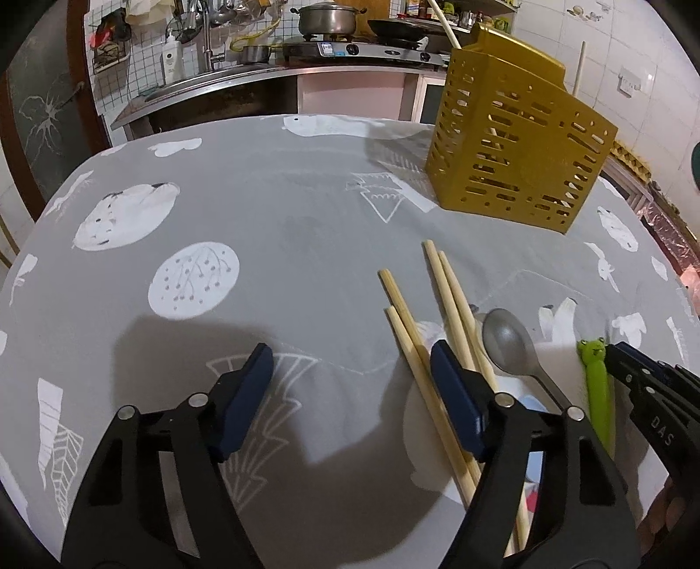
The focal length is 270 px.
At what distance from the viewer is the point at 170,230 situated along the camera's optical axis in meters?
0.165

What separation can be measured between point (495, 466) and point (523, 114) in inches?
8.01

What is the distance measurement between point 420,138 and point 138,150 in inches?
14.42

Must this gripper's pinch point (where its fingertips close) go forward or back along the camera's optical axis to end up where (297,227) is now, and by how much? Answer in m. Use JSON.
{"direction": "forward", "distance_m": 0.044}

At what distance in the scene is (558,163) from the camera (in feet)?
0.520

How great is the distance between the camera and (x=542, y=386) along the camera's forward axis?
0.375ft

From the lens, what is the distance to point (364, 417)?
0.107 meters

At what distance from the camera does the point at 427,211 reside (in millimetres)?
198

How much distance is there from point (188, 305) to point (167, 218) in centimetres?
9.2

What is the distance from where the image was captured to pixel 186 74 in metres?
0.798

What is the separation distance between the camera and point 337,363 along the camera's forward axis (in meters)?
0.122

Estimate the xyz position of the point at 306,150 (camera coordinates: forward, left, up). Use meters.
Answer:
(0.241, 0.042, 0.124)

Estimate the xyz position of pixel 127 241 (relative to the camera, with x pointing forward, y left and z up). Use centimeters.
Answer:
(15.5, 17.2, 2.9)

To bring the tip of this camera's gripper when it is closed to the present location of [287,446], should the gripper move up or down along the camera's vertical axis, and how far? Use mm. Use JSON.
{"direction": "down", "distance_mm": 35}

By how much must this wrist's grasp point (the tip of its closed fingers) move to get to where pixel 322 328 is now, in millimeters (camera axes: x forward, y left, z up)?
(2, 14, 10)

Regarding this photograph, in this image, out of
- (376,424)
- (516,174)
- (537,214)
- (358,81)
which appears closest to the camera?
(376,424)

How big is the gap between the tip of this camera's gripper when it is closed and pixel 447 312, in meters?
0.058

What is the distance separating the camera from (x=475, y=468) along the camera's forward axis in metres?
0.088

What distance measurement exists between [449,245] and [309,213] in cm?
9.9

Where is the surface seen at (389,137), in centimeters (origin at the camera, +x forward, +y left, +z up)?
(27.4, -4.5, 15.9)

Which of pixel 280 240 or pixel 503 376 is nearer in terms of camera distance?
pixel 503 376

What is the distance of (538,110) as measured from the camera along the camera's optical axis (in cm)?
12.9

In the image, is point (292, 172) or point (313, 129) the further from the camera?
point (313, 129)

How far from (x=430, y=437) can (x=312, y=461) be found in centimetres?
5.2

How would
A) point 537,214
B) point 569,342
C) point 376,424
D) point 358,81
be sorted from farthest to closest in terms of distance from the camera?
point 358,81 > point 537,214 > point 569,342 > point 376,424

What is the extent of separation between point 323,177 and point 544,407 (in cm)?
22.6

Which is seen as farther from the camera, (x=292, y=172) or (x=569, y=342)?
(x=292, y=172)
